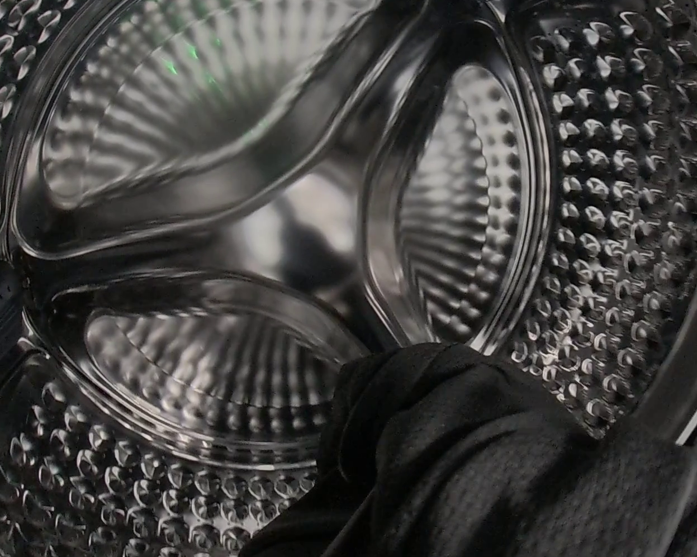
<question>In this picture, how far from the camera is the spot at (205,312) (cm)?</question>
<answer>20.8 centimetres.</answer>
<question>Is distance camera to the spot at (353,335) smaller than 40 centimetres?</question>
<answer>Yes.</answer>
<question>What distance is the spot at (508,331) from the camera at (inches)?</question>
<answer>11.1 inches.</answer>
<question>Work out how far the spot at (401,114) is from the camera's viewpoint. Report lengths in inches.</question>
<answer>7.6 inches.</answer>
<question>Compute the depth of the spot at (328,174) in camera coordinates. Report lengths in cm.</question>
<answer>19.4 centimetres.</answer>
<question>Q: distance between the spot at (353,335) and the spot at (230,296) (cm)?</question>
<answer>10.0 centimetres.</answer>
